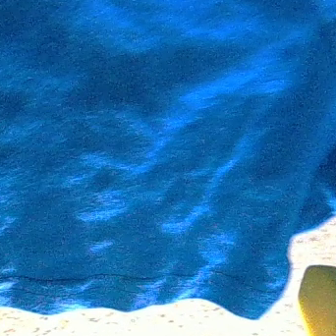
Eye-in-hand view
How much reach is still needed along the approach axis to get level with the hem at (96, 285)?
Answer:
The hem at (96, 285) is 2.0 in ahead.
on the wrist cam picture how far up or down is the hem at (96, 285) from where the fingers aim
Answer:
That's 2.2 in down, gripper frame.
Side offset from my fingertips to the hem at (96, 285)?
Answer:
Best guess: 0.4 in left.
